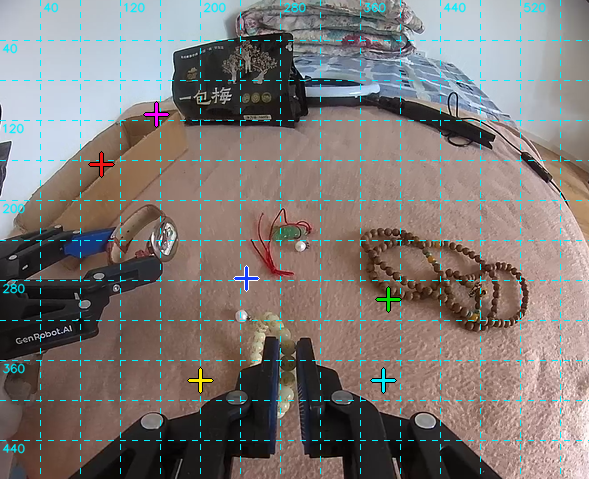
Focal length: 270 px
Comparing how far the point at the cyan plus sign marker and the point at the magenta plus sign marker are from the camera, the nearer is the point at the cyan plus sign marker.
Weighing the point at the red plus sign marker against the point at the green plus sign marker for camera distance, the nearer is the point at the green plus sign marker.
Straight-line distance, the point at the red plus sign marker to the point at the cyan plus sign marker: 50.6 centimeters.
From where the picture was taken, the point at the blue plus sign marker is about 20.8 centimeters away.
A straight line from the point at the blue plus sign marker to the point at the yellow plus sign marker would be 8.5 centimeters long.
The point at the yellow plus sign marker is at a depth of 15.5 centimeters.
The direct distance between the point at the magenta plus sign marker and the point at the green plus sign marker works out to 41.3 centimeters.
